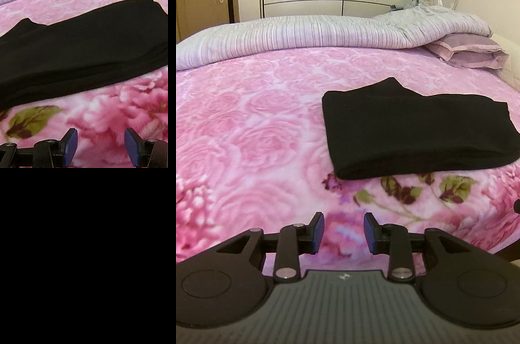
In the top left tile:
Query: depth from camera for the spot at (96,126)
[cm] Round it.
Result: I'd say 22 cm.
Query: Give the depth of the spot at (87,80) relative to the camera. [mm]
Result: The camera is 255 mm from the spot at (87,80).
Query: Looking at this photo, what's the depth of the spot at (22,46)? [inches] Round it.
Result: It's about 13 in away.
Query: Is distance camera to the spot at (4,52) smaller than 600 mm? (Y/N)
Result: Y
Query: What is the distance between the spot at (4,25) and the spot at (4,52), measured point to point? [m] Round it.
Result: Just about 0.29 m.
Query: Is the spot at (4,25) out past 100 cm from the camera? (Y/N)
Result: N
